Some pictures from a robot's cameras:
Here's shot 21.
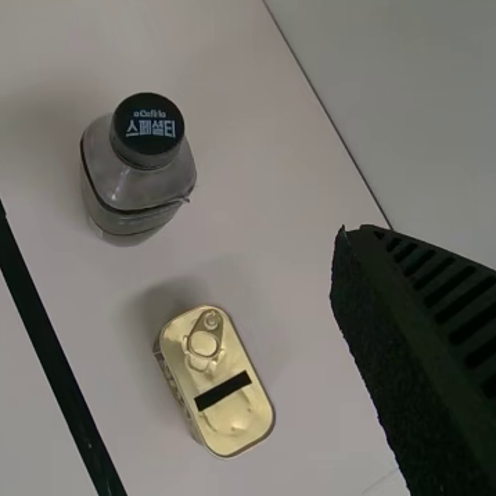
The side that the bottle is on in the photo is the left.
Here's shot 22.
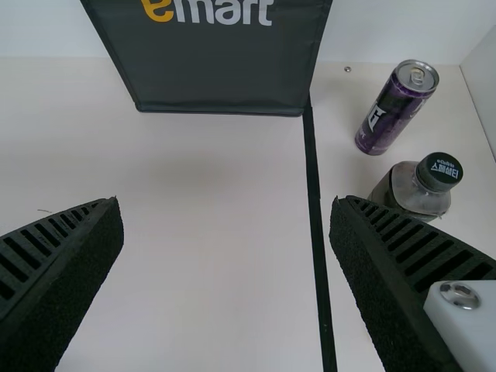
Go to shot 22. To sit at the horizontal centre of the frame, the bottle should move left.
